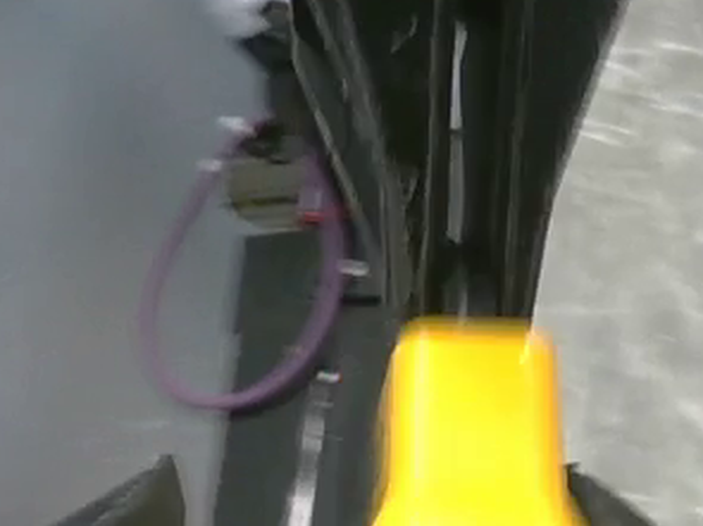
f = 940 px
> what is distance of the surface at 646,146 to the camera
I need it in centimetres. No need to be exact.
around 53cm
> what is distance of the surface at 241,27 to the camera
I need it in centimetres. No need to be exact.
around 46cm
> Which object, the surface at 449,274 or the surface at 215,272, has more distance to the camera?
the surface at 215,272
> I want the depth gap: how far behind the surface at 146,510 is the surface at 627,182? I need it in centimetres. No need to be exact.
around 40cm
> Please report the distance between the lens and the surface at 3,503. I need it in centimetres. No need to be exact.
around 55cm
> I need the actual distance from the surface at 449,274 to the surface at 646,146, not the on-screen one. I need it in centimetres. No need to be exact.
around 42cm
